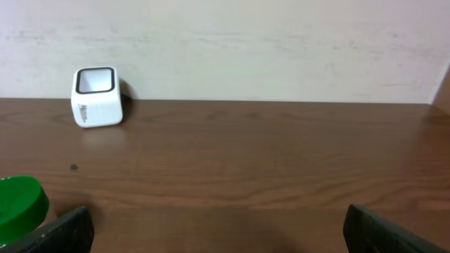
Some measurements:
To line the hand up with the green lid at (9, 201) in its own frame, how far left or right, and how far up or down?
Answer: 175 millimeters left / 65 millimeters down.
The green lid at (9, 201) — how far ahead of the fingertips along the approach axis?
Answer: About 95 millimeters.
